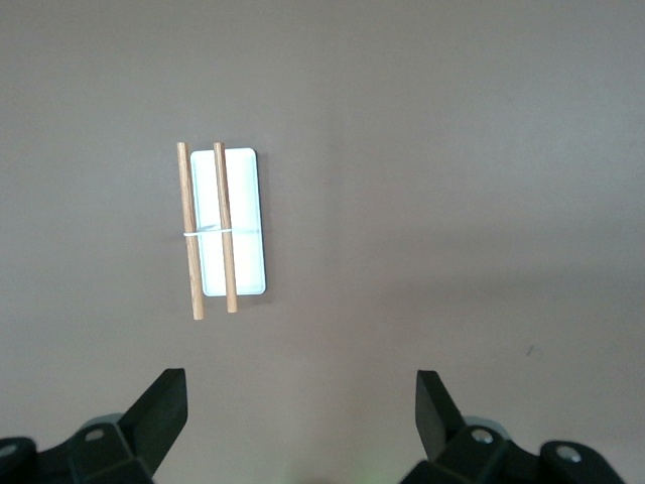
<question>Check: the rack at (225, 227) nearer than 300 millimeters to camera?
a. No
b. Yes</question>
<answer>a</answer>
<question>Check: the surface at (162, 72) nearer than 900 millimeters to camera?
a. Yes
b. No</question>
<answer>a</answer>
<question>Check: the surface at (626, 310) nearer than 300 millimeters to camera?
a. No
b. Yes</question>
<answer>a</answer>
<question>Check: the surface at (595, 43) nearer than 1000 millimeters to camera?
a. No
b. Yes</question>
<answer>b</answer>
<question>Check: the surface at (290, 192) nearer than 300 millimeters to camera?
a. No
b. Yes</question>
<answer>a</answer>
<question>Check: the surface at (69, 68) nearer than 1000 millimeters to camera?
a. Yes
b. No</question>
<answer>a</answer>
